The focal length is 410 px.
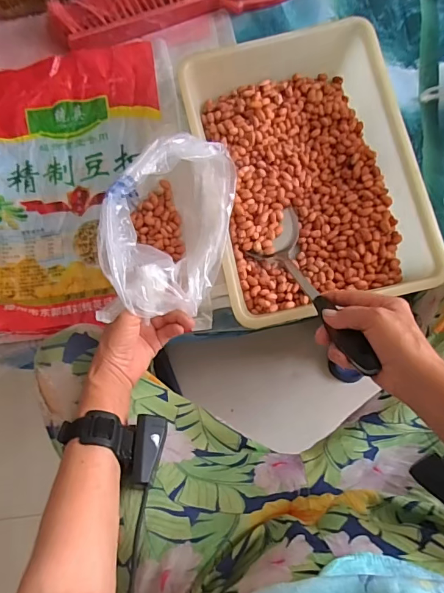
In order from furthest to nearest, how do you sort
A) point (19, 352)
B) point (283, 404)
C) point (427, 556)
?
point (283, 404) > point (19, 352) > point (427, 556)

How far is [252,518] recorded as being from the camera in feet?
1.334

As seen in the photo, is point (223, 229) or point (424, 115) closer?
point (223, 229)

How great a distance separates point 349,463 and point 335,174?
40.1 cm

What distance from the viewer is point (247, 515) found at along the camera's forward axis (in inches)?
16.14

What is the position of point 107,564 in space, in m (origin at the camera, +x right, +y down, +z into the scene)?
(-0.093, 0.216, 0.317)

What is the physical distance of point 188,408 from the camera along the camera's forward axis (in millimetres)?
490

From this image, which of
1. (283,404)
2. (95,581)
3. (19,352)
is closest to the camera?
(95,581)

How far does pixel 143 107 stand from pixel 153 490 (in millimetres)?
542

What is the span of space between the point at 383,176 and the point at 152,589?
57.3cm

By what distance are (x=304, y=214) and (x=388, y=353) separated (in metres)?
0.284

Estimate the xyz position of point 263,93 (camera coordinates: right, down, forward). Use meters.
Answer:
(0.059, -0.291, 0.622)

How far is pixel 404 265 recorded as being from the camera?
1.922ft

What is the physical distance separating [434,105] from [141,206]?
46.4cm

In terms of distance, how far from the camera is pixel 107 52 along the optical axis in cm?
65.8

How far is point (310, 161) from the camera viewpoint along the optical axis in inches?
24.05

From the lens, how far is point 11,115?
25.85 inches

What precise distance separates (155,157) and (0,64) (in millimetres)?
430

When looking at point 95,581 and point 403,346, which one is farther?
point 403,346

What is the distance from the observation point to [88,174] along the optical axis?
0.649m

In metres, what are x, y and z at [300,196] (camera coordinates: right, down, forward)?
(0.111, -0.140, 0.606)

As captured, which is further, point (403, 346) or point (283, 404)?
point (283, 404)

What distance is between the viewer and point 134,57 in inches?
26.04
